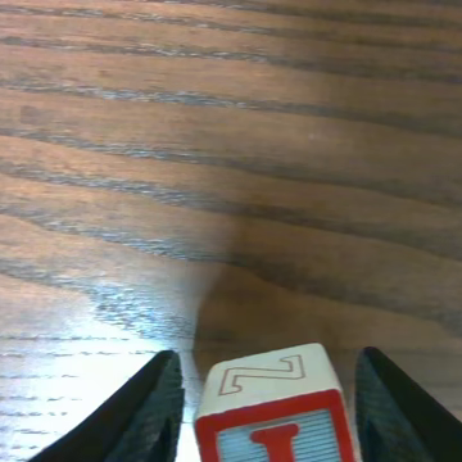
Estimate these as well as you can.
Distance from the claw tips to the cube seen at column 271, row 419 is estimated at 2.0cm.
